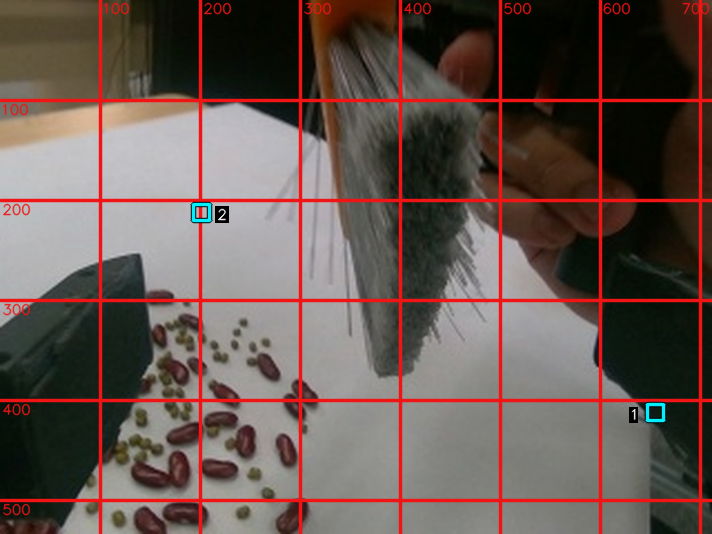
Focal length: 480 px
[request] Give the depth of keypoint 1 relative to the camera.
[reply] ~8.7 cm
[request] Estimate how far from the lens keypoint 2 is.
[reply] ~37.1 cm
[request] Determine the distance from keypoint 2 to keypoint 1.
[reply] ~34.0 cm
